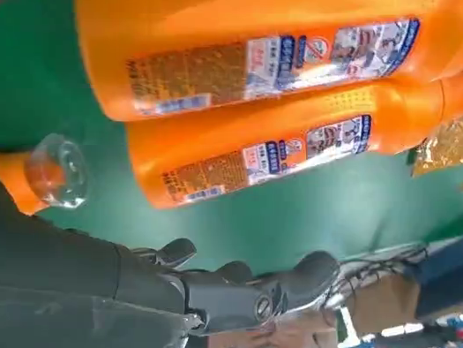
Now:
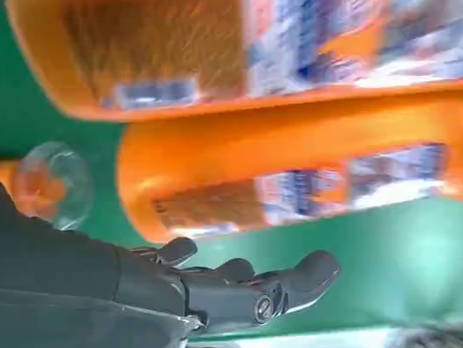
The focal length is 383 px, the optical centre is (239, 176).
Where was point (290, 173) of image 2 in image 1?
[265, 144]
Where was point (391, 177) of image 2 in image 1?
[334, 141]
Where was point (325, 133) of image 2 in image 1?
[291, 114]
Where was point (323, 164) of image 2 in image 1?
[288, 136]
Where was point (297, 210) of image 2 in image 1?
[269, 171]
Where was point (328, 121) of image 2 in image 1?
[292, 105]
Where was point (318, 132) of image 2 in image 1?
[286, 114]
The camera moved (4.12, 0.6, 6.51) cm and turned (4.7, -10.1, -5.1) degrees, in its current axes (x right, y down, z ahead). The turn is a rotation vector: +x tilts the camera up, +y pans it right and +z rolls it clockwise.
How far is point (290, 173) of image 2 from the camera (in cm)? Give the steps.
Same point in image 1: (265, 144)
Lens distortion: small
Without the rotation = (265, 144) rotated by (-4.7, 10.1, 5.1) degrees = (336, 181)
Parallax in x = 336 − 290 = 46 px
Pixels from centre = 336 − 239 = 97 px
Depth = (focal length × move right − pixels from centre × move ahead) ÷ parallax = (383 × 4.12 − 97 × 6.51) ÷ 46 = (1577.96 − 631.47) ÷ 46 = 946.49 ÷ 46 = 20.6 cm
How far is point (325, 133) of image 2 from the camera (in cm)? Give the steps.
Same point in image 1: (291, 114)
Lens distortion: small
Without the rotation = (291, 114) rotated by (-4.7, 10.1, 5.1) degrees = (365, 152)
Parallax in x = 365 − 325 = 40 px
Pixels from centre = 365 − 239 = 126 px
Depth = (focal length × move right − pixels from centre × move ahead) ÷ parallax = (383 × 4.12 − 126 × 6.51) ÷ 40 = (1577.96 − 820.26) ÷ 40 = 757.7 ÷ 40 = 18.9 cm
